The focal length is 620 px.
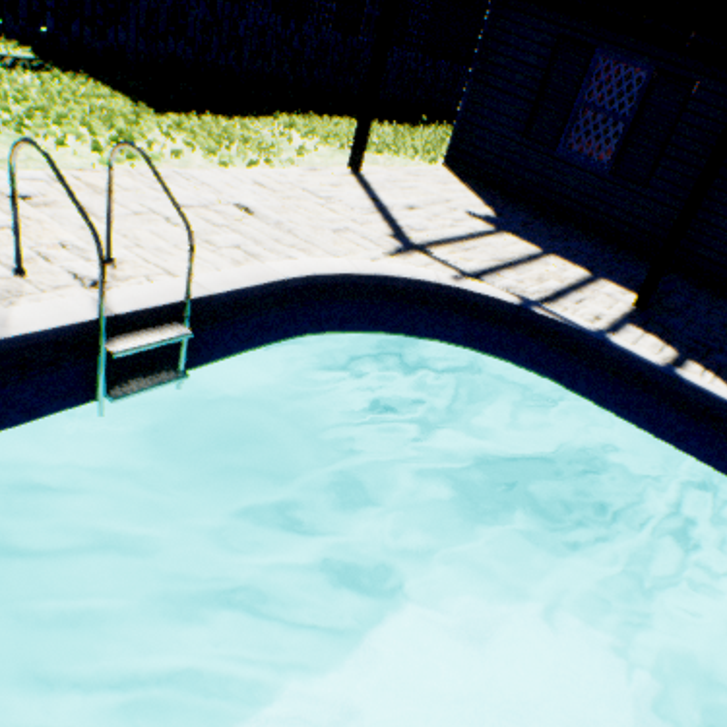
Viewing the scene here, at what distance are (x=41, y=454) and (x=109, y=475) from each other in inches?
19.1

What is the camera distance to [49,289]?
4.54m

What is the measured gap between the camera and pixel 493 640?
5769 mm

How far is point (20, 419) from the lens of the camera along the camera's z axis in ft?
13.9

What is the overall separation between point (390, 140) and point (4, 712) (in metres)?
11.3

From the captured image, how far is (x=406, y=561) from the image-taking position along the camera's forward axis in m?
6.47

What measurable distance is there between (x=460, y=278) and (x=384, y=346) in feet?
3.64

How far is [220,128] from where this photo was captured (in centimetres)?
997

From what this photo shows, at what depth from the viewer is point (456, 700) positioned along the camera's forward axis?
201 inches

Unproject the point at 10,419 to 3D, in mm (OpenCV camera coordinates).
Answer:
(-2235, 395, 4185)

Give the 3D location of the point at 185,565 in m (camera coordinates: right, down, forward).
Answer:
(-1.66, 1.92, 5.80)

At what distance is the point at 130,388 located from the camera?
4.57 metres

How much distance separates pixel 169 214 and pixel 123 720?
4.46 meters

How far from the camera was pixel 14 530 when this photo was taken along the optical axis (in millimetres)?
4595

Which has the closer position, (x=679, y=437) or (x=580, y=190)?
(x=679, y=437)

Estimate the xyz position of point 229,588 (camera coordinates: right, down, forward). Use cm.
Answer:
(-123, 212, 567)

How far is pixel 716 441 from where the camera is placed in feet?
19.7

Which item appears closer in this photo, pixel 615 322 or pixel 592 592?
pixel 592 592

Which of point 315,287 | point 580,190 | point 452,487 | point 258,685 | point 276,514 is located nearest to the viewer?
point 258,685

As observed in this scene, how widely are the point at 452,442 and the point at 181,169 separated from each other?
4488 mm

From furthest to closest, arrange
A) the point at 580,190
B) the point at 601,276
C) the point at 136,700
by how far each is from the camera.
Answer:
1. the point at 580,190
2. the point at 601,276
3. the point at 136,700

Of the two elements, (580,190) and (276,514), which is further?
(580,190)

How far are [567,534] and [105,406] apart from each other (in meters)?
5.37
